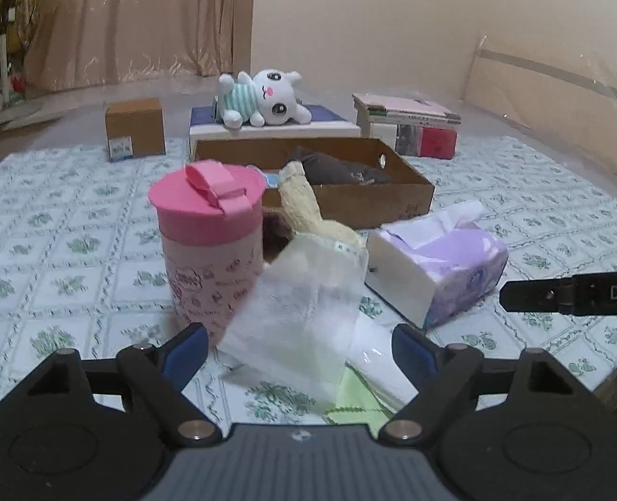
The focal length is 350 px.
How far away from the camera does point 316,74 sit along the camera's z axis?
1.480 meters

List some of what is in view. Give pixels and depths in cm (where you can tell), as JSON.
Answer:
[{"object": "clear plastic pack", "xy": [300, 308]}, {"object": "pink cup", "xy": [210, 246], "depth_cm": 24.2}]

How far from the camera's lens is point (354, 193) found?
44.3cm

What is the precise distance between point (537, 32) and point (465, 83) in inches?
22.34

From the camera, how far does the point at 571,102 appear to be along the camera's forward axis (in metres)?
1.122

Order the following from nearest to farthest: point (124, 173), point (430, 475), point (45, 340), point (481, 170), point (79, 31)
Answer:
point (430, 475), point (45, 340), point (124, 173), point (481, 170), point (79, 31)

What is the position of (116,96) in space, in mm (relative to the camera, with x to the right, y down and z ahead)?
(-933, -747, 1417)

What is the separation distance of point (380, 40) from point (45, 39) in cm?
198.7

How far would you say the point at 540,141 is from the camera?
1196mm

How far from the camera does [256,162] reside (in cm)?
60.7

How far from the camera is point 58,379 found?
2.92 inches

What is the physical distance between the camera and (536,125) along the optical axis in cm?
134.2

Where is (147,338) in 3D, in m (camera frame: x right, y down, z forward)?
(-0.144, 0.080, 0.287)

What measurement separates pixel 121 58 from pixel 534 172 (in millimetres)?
2199

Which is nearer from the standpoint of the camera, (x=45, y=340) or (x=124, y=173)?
(x=45, y=340)

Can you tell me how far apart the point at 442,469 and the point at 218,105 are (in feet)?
2.409

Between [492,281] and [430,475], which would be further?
[492,281]

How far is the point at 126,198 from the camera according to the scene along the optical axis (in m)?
0.505
